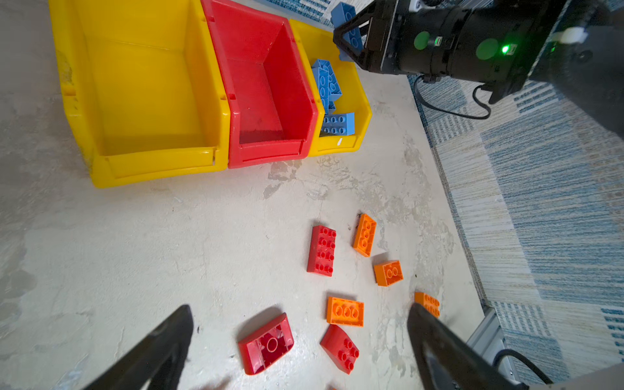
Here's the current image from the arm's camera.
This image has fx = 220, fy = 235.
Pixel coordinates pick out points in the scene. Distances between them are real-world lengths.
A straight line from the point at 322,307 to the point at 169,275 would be 202 millimetres long.
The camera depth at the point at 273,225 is 303 millimetres.
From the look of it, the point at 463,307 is 506 millimetres from the camera.
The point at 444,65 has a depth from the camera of 221 millimetres.
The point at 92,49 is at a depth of 238 millimetres.
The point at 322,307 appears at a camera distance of 312 millimetres.
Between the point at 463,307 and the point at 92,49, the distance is 774 millimetres.
